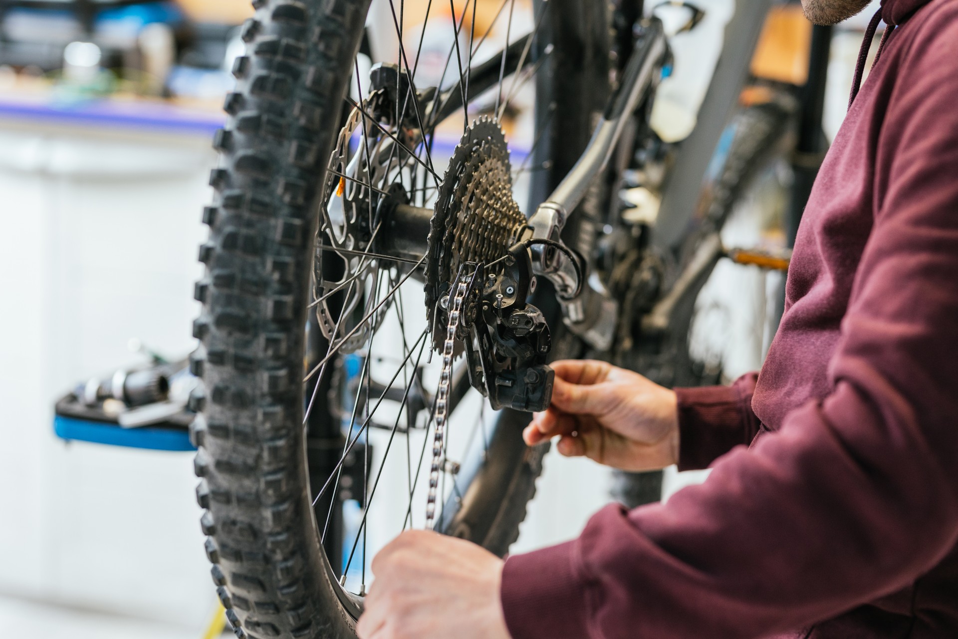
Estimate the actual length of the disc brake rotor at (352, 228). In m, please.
0.187 m

